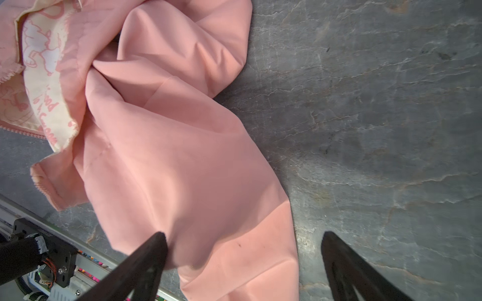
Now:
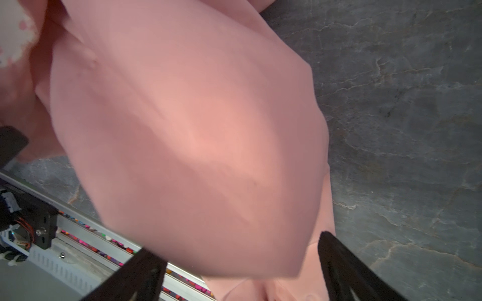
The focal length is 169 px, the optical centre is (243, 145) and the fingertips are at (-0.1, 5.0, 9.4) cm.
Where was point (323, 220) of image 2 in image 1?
[289, 244]
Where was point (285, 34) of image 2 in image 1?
[245, 99]
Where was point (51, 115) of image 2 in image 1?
[83, 180]
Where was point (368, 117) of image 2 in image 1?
[311, 155]
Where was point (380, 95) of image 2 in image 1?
[318, 138]
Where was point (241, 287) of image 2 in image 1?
[221, 299]
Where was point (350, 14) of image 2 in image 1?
[288, 83]
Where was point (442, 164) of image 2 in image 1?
[375, 189]
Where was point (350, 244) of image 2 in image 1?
[316, 265]
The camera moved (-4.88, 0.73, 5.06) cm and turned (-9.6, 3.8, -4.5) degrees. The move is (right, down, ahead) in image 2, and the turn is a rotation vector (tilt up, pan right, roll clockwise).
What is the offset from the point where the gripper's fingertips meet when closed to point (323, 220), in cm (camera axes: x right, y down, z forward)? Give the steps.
In image 1: (289, 244)
Lens distortion: small
Corrected for the turn = (289, 244) rotated by (9.6, -3.8, 4.5) degrees = (268, 211)
Disparity in x = 268 - 323 = -55 px
Pixels from centre = 268 - 243 = 25 px
Depth = (focal length · move right - pixels from centre · move ahead) / disparity = (169 · (-4.88) - 25 · 5.06) / (-55) = (-824.72 - 126.5) / (-55) = -951.22 / (-55) = 17.3 cm
Right of the camera ≈ 8.2 cm
Down from the camera ≈ 7.2 cm
Offset = (right, down, depth) - fingertips = (8.2, 7.2, 17.3) - (-0.1, 5.0, 9.4) = (8.3, 2.2, 7.9) cm
Between the fingers? no
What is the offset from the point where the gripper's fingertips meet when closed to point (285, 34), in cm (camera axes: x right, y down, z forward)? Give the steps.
In image 1: (245, 99)
Lens distortion: small
Corrected for the turn = (245, 99) rotated by (9.6, -3.8, 4.5) degrees = (239, 67)
Disparity in x = 239 - 285 = -46 px
Pixels from centre = 239 - 243 = -4 px
Depth = (focal length · move right - pixels from centre · move ahead) / disparity = (169 · (-4.88) - (-4) · 5.06) / (-46) = (-824.72 - (-20.24)) / (-46) = -804.48 / (-46) = 17.5 cm
Right of the camera ≈ 4.3 cm
Down from the camera ≈ -10.7 cm
Offset = (right, down, depth) - fingertips = (4.3, -10.7, 17.5) - (-0.1, 5.0, 9.4) = (4.4, -15.7, 8.1) cm
Between the fingers? no
